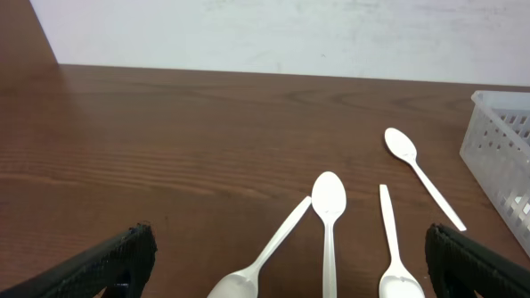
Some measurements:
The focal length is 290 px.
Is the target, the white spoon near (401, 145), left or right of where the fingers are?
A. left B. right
B. right
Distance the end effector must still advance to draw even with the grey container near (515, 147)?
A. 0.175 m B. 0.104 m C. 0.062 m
A. 0.175 m
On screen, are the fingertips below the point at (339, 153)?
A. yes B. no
A. yes
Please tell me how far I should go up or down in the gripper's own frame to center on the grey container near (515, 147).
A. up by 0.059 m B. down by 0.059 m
B. down by 0.059 m
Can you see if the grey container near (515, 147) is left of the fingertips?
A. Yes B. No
B. No
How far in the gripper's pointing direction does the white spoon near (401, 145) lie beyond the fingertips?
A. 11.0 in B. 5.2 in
A. 11.0 in
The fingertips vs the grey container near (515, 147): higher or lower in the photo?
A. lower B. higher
A. lower
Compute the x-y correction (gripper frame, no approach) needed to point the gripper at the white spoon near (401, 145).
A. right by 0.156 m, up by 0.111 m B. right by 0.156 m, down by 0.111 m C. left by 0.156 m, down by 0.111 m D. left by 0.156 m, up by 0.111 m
B. right by 0.156 m, down by 0.111 m
